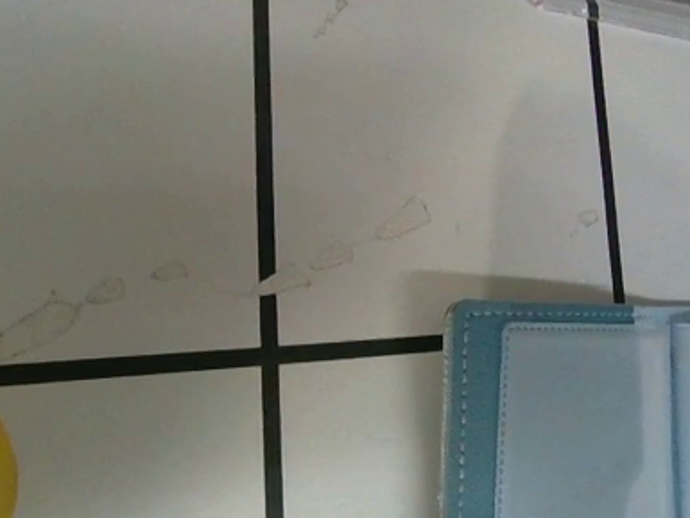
From the camera's viewpoint, is the spot at pixel (x=375, y=67) closer in than the spot at pixel (x=20, y=61)?
a. Yes
b. No
b
What distance is the spot at pixel (x=235, y=474) from the camera at?
a. 29.7 cm
b. 7.6 cm
c. 58.7 cm
d. 15.0 cm
d
Okay, the spot at pixel (x=447, y=472) versus the spot at pixel (x=31, y=339): which one's closer to the camera?
a. the spot at pixel (x=31, y=339)
b. the spot at pixel (x=447, y=472)
a
